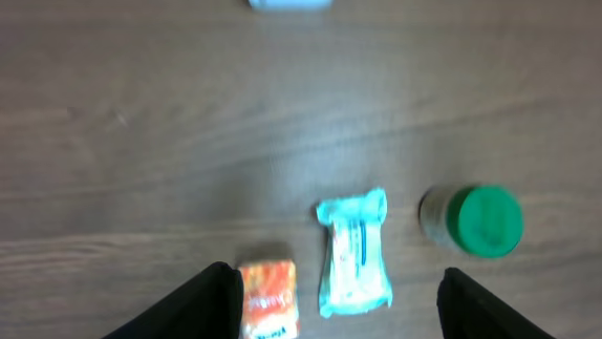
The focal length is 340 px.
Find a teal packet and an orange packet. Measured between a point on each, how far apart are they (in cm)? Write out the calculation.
Teal packet: at (355, 288), depth ≈ 33.3 cm
Orange packet: at (269, 327), depth ≈ 31.2 cm
Offset in the image plane ≈ 8.5 cm
Depth offset = 33.3 - 31.2 = 2.1 cm
Distance = √(offset in the image plane² + depth offset²) = √(8.5² + 2.1²) = 8.8 cm
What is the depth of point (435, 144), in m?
0.390
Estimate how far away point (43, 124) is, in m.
0.319
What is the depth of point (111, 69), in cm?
33.4
